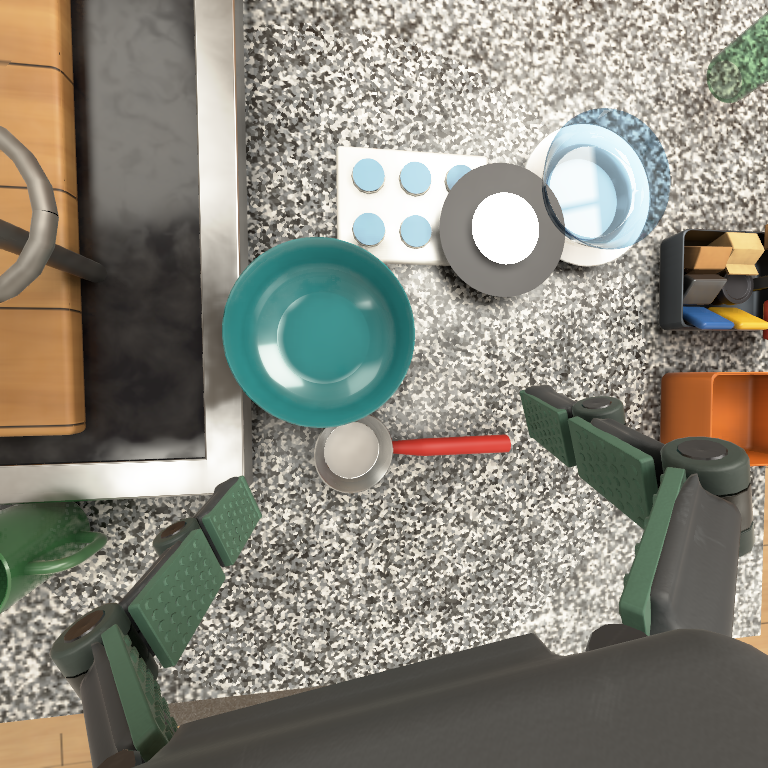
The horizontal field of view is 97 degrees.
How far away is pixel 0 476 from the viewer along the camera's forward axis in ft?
1.093

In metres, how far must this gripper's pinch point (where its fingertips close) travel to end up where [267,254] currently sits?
0.240

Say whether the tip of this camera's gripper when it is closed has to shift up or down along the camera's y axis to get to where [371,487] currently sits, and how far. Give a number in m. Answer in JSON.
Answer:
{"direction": "down", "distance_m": 0.081}

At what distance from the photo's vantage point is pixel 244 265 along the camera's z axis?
370mm

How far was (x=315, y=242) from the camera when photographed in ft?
1.057

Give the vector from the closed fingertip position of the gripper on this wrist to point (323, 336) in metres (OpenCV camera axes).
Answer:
(-0.066, -0.086, 0.198)

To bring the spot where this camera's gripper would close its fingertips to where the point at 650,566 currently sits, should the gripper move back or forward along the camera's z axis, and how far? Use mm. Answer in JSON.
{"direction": "back", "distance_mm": 106}

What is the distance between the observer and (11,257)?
1.028 ft

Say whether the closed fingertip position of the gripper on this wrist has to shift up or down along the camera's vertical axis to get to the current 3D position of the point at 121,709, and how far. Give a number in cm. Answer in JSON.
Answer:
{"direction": "down", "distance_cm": 2.9}

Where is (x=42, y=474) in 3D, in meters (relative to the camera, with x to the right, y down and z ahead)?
(-0.338, 0.090, 0.338)

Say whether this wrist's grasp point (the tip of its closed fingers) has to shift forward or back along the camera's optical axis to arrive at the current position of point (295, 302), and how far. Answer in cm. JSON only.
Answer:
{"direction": "forward", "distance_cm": 19.4}

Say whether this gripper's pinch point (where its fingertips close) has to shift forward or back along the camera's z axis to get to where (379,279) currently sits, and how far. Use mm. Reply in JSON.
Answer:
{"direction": "forward", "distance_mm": 177}

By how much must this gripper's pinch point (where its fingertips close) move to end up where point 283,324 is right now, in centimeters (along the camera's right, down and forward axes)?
(-10.7, -9.8, 19.3)

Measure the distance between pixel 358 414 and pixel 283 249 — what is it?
6.74 inches

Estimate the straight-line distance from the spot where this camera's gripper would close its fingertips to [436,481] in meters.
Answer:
0.274

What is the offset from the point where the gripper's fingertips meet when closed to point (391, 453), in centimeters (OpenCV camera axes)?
(0.8, 4.4, 22.3)

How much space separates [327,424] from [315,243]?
0.172 meters

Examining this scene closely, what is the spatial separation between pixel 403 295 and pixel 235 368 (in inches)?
6.81

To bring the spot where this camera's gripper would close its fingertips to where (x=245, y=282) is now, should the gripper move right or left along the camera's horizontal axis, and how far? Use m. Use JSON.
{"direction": "left", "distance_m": 0.130}

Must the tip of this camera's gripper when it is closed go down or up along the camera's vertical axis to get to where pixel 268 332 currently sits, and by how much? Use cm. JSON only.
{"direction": "up", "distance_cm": 8.8}
